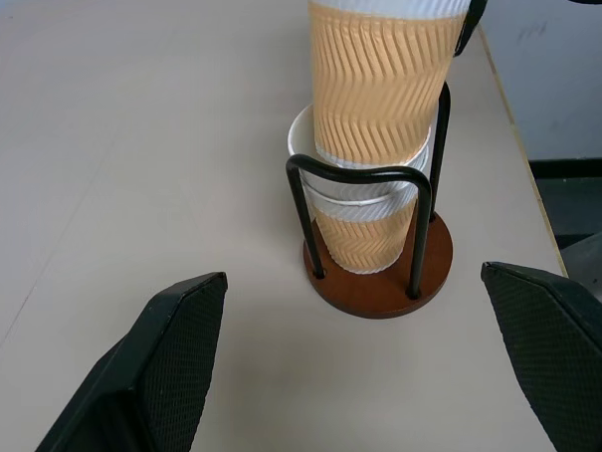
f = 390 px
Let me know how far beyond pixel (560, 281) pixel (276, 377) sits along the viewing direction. 5.9in
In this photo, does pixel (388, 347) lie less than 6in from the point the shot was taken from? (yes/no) no
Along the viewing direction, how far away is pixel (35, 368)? 10.2in
